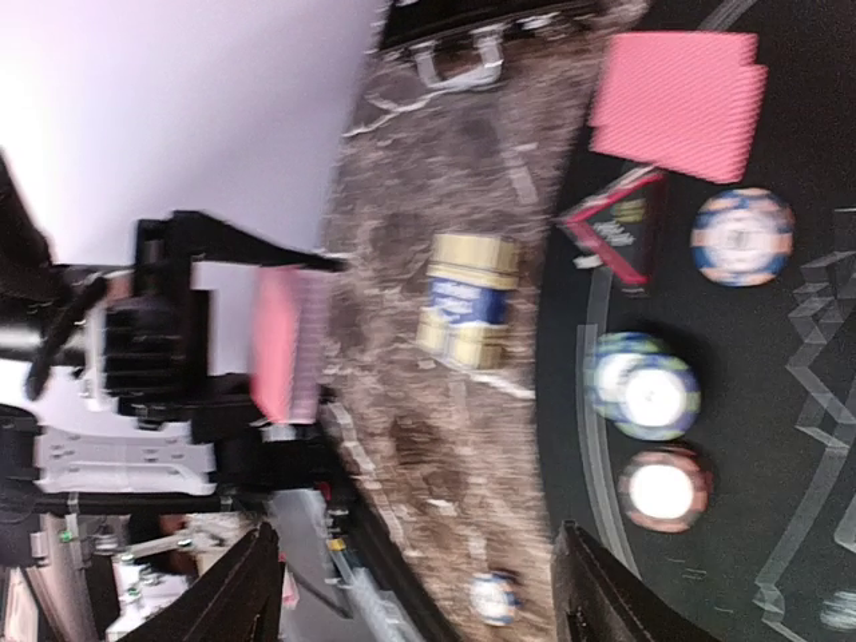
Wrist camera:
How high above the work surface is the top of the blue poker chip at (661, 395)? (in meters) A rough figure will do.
0.02
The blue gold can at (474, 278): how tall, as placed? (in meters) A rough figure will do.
0.02
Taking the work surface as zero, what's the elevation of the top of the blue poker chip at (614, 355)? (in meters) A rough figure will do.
0.02
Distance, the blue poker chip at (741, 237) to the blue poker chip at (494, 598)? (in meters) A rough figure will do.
0.26
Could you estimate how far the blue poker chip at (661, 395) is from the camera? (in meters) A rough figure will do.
0.18
